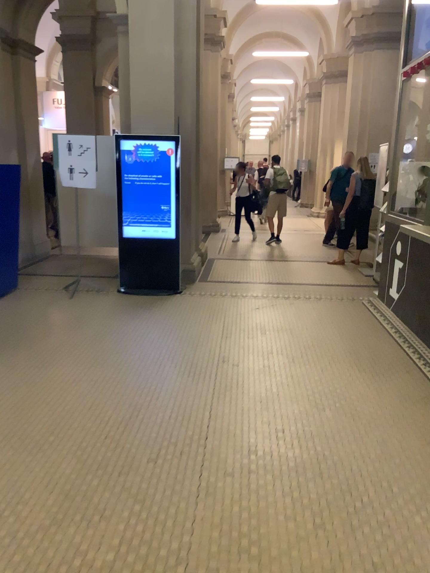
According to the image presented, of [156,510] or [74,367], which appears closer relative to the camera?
[156,510]

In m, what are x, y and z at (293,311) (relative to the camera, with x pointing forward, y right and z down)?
(4.74, 0.78, 0.31)

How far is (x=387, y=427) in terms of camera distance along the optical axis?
2771 mm

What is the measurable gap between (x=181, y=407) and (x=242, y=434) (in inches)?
18.2

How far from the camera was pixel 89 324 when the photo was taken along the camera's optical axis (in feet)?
14.2

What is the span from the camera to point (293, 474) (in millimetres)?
2332

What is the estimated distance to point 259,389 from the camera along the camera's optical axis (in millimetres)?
3201

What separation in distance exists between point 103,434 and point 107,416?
7.6 inches

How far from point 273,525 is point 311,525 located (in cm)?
16

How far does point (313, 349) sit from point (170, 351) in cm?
116

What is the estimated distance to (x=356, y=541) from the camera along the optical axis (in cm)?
191

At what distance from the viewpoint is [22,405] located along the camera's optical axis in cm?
294

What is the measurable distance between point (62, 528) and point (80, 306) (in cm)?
303

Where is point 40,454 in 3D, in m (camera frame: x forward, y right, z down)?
(2.45, -0.89, 0.89)

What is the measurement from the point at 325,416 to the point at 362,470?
517 millimetres

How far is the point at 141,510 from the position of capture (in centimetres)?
207

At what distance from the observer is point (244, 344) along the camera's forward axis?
395 cm

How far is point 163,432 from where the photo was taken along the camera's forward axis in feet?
8.79

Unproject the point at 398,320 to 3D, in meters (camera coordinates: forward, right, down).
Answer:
(4.46, 1.72, 0.37)
